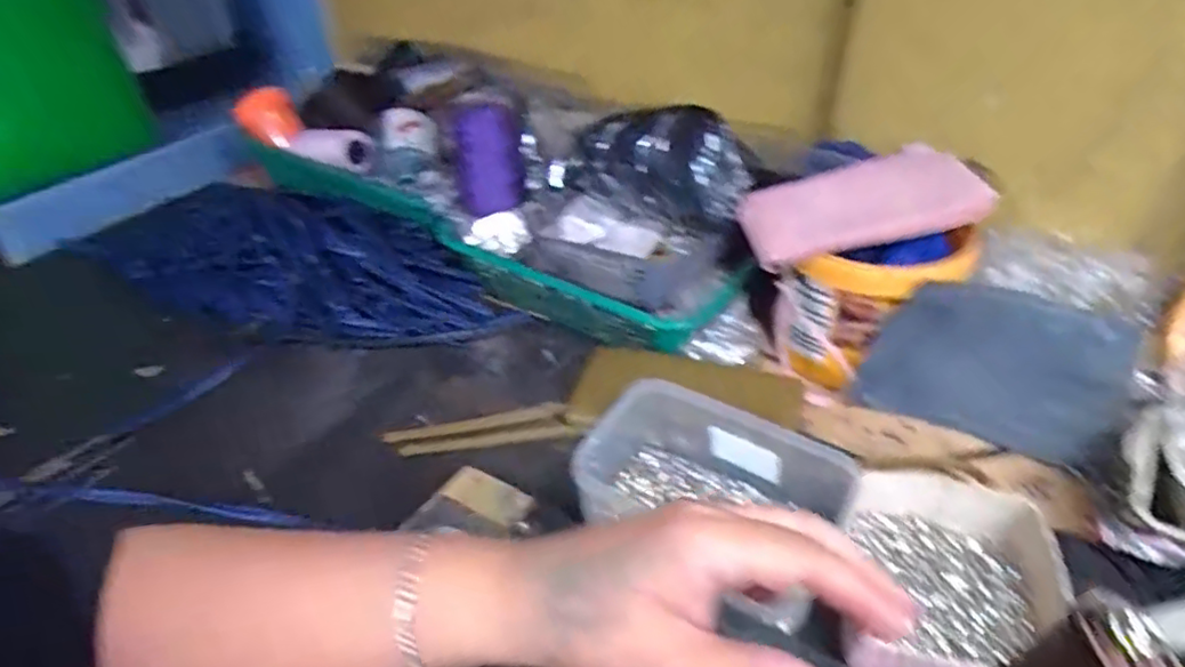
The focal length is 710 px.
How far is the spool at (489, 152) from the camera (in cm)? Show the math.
Endpoints: (484, 102), (489, 215)
True size ~ 13.9 cm
Size in pixels = sqrt((489 - 484)**2 + (215 - 102)**2) = 113 px
Distance from the camera = focal length * true size / size in pixels = 710 * 13.9 / 113 = 87.3 cm
